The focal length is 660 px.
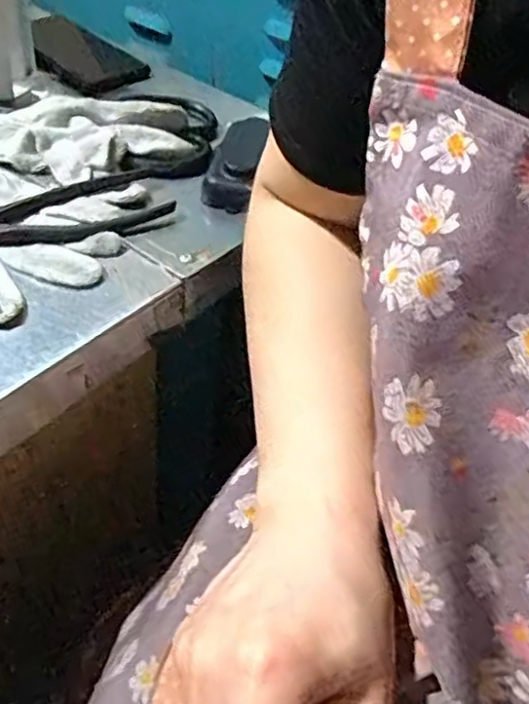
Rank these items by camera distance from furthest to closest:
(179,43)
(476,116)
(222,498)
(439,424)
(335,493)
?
(179,43)
(222,498)
(335,493)
(439,424)
(476,116)

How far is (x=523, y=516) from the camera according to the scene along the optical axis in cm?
23.7

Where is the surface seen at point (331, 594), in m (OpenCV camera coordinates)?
(0.022, 0.083, 0.243)

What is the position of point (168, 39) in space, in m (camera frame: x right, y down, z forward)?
(-0.108, -0.352, 0.703)

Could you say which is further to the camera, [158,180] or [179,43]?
[179,43]

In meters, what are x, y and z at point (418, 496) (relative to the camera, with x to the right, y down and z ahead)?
(0.048, 0.045, 0.226)

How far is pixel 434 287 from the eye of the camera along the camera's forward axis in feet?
0.701

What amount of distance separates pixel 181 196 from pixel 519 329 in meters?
0.321

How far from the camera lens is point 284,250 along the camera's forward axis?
36.4 cm

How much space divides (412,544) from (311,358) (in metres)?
0.117

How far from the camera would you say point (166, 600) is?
1.147ft

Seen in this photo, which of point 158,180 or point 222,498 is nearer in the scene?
point 222,498

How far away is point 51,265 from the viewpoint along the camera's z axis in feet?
1.337

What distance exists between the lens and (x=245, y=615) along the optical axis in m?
0.233

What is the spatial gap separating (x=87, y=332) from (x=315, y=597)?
0.671 feet

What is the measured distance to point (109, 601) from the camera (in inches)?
20.29

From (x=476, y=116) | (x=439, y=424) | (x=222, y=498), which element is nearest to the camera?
(x=476, y=116)

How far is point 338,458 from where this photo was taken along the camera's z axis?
0.962 ft

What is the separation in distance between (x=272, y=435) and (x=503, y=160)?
0.160 metres

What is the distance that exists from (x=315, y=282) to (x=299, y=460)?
96 mm

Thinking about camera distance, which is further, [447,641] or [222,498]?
[222,498]

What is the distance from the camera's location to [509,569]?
0.242 meters

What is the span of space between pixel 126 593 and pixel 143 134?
0.354m
